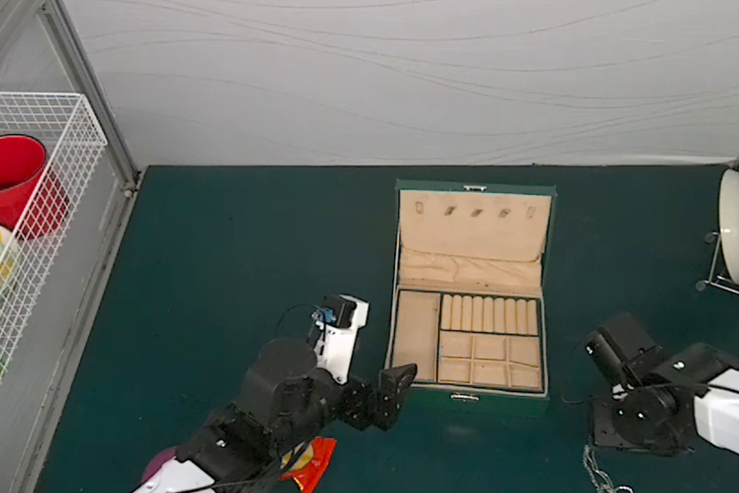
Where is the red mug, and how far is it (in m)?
(4, 179), 0.671 m
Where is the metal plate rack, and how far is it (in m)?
(718, 278), 1.040 m
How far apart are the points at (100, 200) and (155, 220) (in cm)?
13.2
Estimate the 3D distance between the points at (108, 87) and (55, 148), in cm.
45.4
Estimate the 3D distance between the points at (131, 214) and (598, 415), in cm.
86.7
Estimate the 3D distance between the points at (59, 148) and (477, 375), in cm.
59.6
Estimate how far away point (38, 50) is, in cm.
99.6
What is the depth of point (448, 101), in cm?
115.0
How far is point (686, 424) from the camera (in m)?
0.609
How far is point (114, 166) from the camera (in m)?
1.219
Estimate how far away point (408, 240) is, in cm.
99.2
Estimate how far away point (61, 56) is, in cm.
103.0
